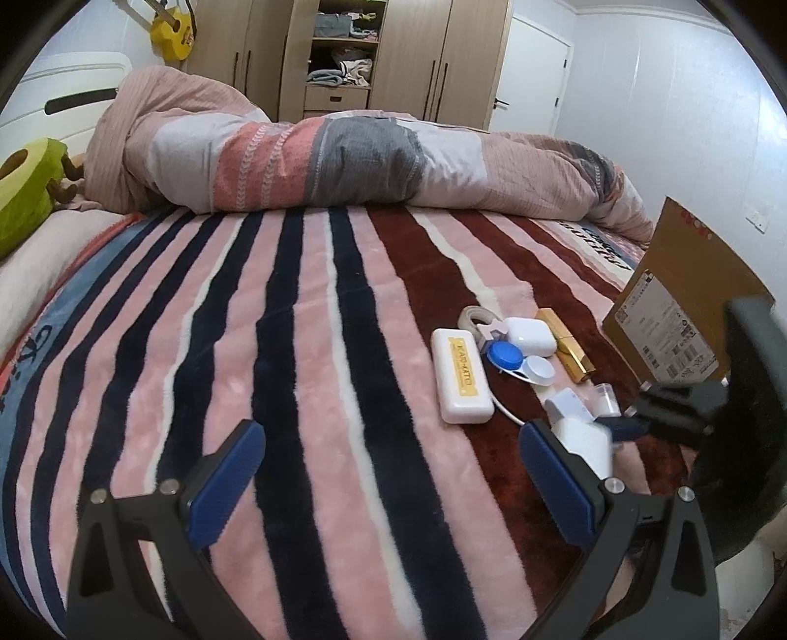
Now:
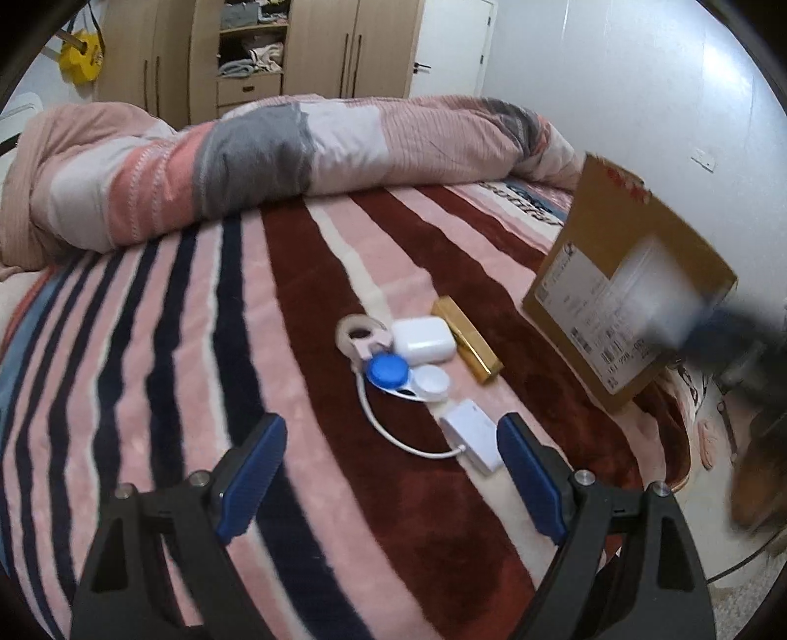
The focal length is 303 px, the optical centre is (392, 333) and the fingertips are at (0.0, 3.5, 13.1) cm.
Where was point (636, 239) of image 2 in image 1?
[701, 270]
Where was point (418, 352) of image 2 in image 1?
[528, 344]
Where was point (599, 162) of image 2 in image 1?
[675, 203]
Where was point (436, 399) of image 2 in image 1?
[545, 383]
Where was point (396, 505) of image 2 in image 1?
[510, 470]
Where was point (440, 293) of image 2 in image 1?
[539, 303]
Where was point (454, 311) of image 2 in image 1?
[553, 318]
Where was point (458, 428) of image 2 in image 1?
[562, 411]
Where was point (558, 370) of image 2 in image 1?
[630, 381]
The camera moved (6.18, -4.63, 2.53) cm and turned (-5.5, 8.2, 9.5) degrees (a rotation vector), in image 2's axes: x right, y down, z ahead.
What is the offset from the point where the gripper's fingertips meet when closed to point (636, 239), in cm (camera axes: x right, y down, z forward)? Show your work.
Same point in image 1: (701, 270)
Lens distortion: too large to triangulate
Depth by eye ≈ 15.9 cm
Right of the camera ≈ 17.9 cm
Down from the camera ≈ -6.9 cm
From the fingertips = (right, down, depth) - fingertips = (17.9, -6.9, 15.9) - (0.0, 3.5, 13.1) = (17.9, -10.4, 2.8) cm
Between the fingers? no
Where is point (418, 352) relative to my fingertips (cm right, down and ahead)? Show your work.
Same point in image 1: (528, 344)
Lens distortion: too large to triangulate
Depth by eye ≈ 23.8 cm
Right of the camera = (x - centre x) * depth / focal length = (418 - 392) * 23.8 / 303 = 2.0 cm
Down from the camera = (y - centre y) * depth / focal length = (352 - 333) * 23.8 / 303 = 1.5 cm
From the fingertips = (right, down, depth) - fingertips = (2.0, 1.5, 23.8) - (0.0, 3.5, 13.1) = (2.0, -2.0, 10.7) cm
Between the fingers? no
